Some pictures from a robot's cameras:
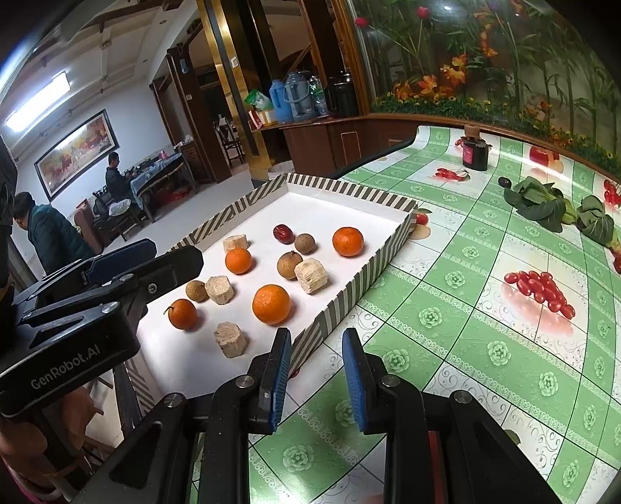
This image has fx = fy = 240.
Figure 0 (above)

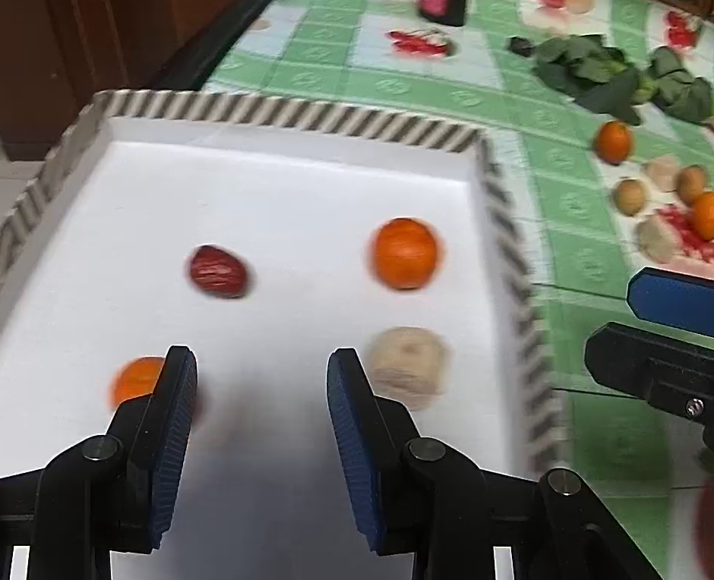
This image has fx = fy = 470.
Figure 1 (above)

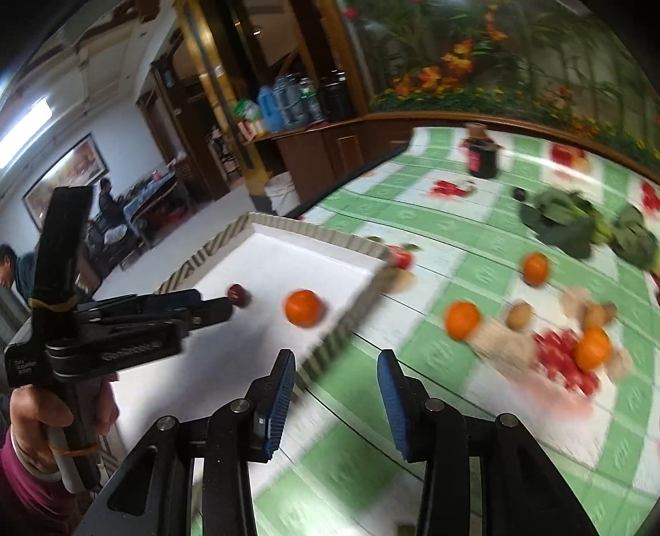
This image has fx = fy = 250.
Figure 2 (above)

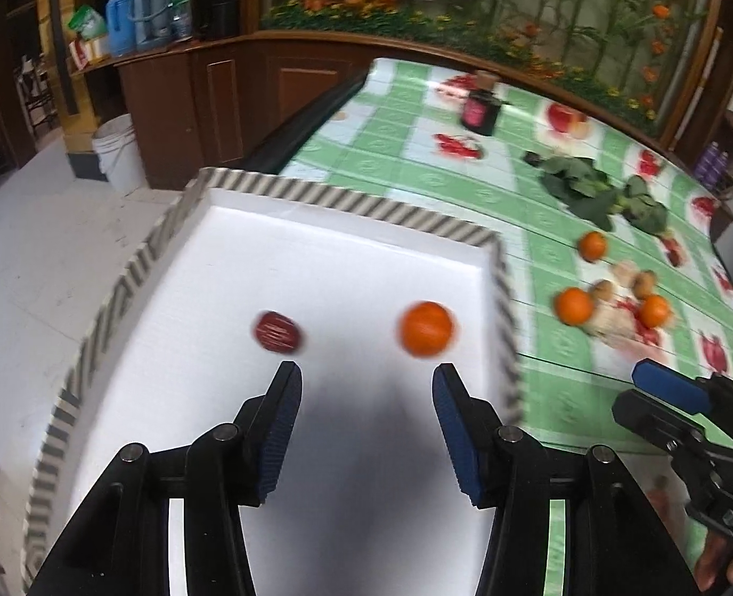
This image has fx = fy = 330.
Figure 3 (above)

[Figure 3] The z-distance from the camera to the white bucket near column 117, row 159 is 121.4 centimetres.
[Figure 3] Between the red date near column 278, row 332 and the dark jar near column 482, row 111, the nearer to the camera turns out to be the red date.
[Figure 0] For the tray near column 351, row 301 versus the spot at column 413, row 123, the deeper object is the spot at column 413, row 123.
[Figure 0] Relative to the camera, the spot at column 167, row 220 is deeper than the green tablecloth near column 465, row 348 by 268.9 centimetres.
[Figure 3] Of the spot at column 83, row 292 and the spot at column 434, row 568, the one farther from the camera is the spot at column 83, row 292.
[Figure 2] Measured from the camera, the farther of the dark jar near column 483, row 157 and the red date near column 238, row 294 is the dark jar.
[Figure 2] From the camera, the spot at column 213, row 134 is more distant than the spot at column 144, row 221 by 46.1 centimetres.
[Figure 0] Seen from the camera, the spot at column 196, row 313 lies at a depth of 22.3 centimetres.
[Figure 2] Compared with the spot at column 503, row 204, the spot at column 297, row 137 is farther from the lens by 104.1 centimetres.
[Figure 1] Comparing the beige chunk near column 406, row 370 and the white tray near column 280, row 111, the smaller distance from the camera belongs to the beige chunk.
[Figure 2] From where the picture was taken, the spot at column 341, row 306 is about 23.0 centimetres away.
